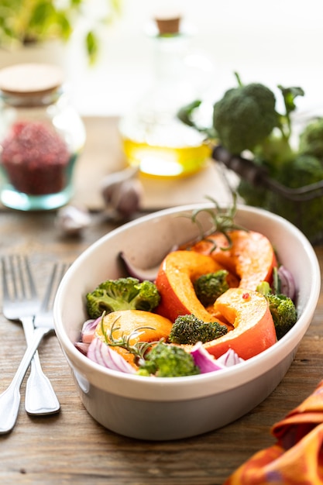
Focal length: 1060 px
I'm wondering how far the white ceramic bowl at (187,392) is from the orange pumpkin wedge at (242,256). Measure in mm. Roughly is fine. Say it as you would aloud.
two hundred thirty-five millimetres

Which of the orange pumpkin wedge at (242,256) or the sliced red onion at (211,360) is the shorter distance from the camera?
the sliced red onion

Tell me if the white ceramic bowl at (187,392) is wider than 400 millimetres.
no

